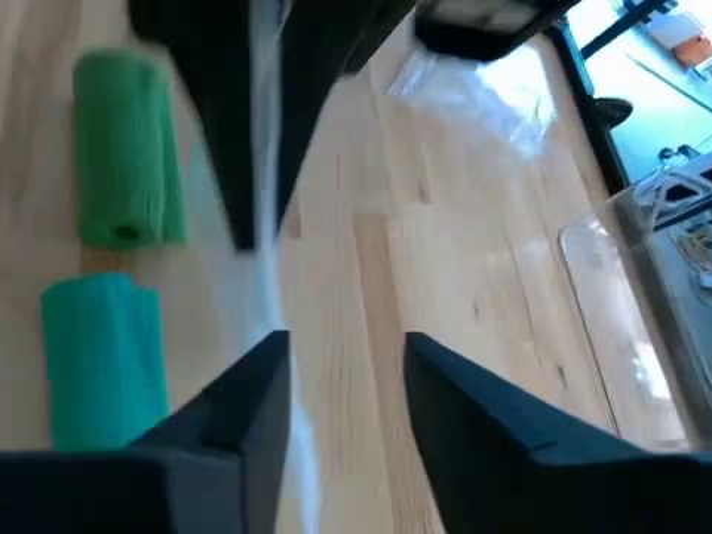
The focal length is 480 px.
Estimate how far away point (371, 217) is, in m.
0.357
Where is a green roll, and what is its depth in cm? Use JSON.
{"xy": [123, 125], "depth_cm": 24.1}
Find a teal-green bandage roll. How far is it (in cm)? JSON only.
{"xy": [100, 312], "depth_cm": 20.2}
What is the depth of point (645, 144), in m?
2.952
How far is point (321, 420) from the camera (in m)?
0.273
